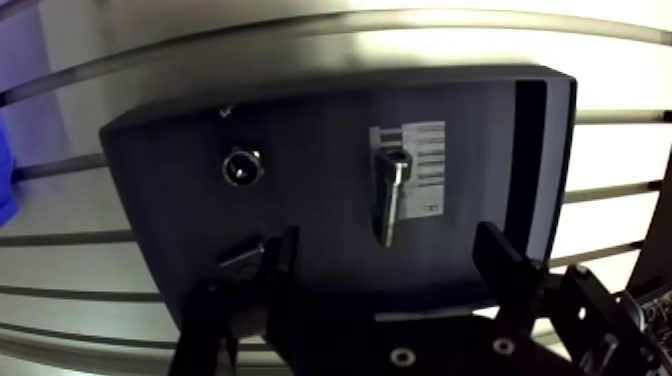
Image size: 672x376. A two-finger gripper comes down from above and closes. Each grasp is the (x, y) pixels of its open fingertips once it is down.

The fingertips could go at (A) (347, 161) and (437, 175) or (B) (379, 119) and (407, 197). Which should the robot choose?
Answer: A

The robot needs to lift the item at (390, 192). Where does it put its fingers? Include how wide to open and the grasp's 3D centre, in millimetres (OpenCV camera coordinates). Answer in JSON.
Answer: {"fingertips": [[356, 199], [420, 199]], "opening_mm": 32, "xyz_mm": [33, 4, 184]}

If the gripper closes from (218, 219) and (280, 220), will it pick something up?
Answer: No

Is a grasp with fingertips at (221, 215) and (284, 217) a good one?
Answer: No

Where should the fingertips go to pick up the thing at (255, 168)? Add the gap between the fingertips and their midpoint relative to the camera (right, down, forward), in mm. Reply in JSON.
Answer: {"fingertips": [[206, 144], [284, 179]], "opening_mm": 40, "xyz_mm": [-35, -14, 175]}

